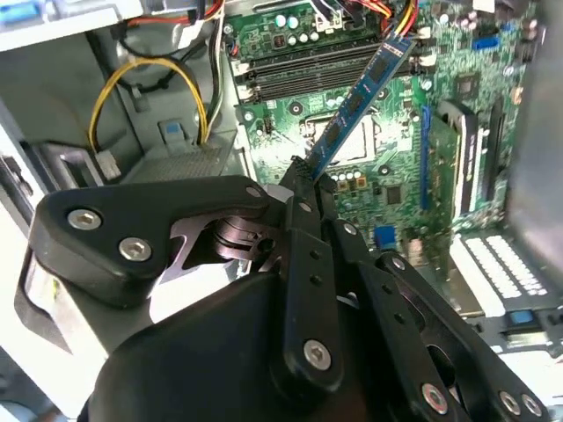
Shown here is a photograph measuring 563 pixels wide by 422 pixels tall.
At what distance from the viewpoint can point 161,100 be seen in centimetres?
32.0

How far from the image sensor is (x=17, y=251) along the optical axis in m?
0.196

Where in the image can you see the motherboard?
(445,132)

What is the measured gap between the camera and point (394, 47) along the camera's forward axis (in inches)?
5.57

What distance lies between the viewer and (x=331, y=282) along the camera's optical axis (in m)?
0.085

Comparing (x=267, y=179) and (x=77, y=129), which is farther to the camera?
(x=267, y=179)

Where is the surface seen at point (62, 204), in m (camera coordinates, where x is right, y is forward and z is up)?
(-0.045, 0.072, 0.001)

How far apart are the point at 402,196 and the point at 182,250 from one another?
30.0 cm

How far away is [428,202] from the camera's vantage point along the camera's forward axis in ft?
1.091

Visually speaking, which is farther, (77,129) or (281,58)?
(281,58)

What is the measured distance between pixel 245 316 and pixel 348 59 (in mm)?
263

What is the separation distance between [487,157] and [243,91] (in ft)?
0.759

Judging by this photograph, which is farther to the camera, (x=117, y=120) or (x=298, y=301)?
(x=117, y=120)

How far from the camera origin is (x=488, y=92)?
296 millimetres

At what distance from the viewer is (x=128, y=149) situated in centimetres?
31.7

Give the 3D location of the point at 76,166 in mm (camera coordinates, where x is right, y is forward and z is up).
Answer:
(-114, 194, 24)

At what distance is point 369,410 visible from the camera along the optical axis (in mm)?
66

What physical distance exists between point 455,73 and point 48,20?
0.285 metres
